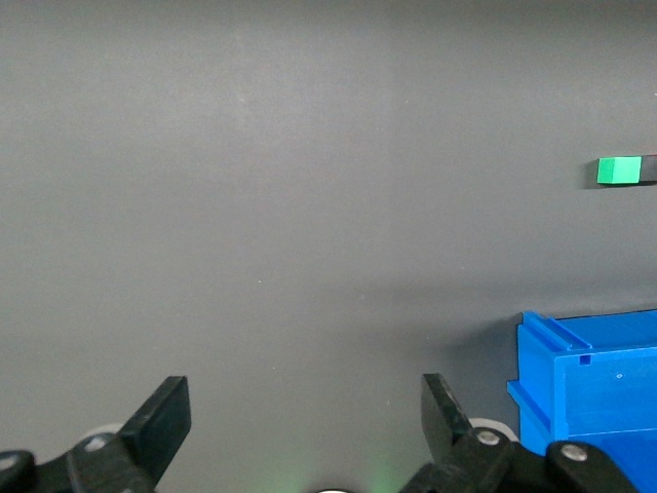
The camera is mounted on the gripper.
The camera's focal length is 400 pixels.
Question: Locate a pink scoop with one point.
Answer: pink scoop not found

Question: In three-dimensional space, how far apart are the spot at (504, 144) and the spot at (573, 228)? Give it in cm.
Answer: 16.4

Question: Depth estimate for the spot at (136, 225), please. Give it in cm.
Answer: 60.3

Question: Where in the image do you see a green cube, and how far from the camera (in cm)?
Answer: (618, 171), 52.6 cm

